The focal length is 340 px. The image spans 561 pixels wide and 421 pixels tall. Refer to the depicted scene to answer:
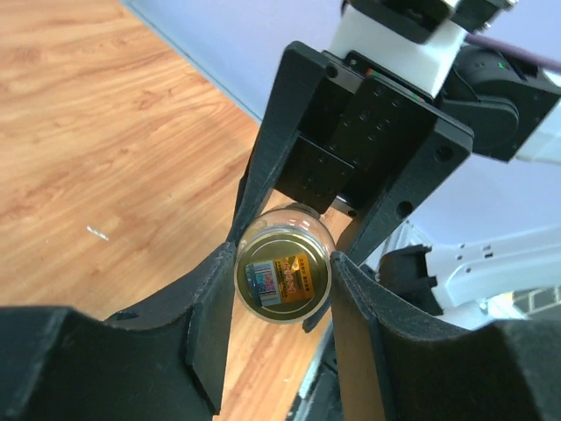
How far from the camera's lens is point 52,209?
373mm

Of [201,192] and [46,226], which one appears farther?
[201,192]

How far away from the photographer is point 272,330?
42.9cm

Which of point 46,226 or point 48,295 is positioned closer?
point 48,295

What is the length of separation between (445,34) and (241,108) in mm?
549

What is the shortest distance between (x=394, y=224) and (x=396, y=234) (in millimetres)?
548

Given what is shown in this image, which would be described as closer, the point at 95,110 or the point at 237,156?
the point at 95,110

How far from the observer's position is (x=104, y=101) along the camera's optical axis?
19.53 inches

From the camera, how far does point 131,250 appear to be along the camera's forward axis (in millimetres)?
393

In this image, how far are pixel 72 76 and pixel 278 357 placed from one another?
48.5cm

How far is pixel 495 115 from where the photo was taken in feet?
0.71

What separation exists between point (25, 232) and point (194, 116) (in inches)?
12.50

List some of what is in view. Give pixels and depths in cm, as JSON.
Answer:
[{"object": "bottle", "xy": [282, 273], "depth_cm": 13.7}]

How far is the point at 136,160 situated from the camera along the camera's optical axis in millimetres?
468

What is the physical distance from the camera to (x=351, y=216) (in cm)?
22.9

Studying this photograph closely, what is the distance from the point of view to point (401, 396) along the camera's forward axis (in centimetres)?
5.3

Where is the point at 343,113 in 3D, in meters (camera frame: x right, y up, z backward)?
(0.031, 0.054, -0.185)

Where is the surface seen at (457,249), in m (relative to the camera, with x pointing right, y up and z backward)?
(0.199, -0.042, -0.395)
